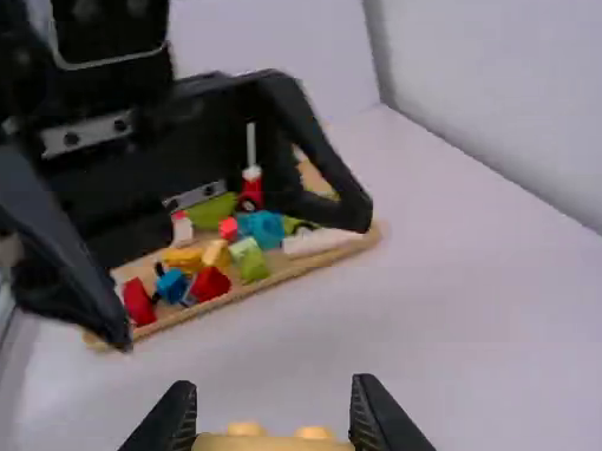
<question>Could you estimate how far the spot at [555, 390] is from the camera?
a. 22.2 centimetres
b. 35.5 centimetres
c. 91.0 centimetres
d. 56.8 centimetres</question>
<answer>b. 35.5 centimetres</answer>
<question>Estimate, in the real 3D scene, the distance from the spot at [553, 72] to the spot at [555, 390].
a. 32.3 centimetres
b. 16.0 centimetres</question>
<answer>a. 32.3 centimetres</answer>
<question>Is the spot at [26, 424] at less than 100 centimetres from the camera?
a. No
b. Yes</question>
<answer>b. Yes</answer>
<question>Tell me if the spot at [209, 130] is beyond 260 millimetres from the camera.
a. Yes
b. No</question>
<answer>b. No</answer>
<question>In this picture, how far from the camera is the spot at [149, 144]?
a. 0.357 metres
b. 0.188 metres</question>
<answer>b. 0.188 metres</answer>
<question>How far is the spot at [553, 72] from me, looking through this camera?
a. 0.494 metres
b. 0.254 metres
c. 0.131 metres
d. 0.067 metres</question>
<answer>a. 0.494 metres</answer>
